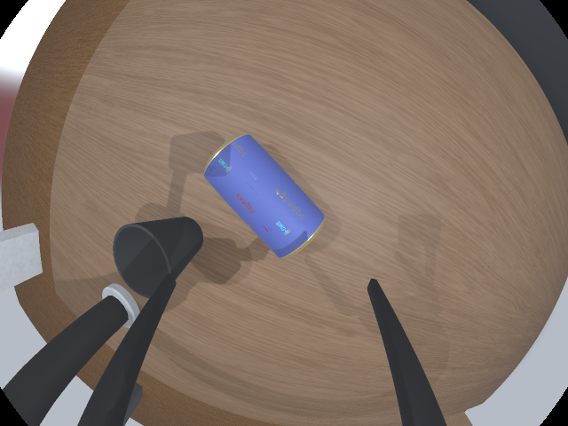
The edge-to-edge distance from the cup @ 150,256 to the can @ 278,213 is 5.7cm.
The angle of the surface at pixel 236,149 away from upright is 64°.
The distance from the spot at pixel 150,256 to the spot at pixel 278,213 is 16.6cm.
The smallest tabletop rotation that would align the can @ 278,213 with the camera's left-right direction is 47°.
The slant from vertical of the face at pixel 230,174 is 82°.
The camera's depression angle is 81°.
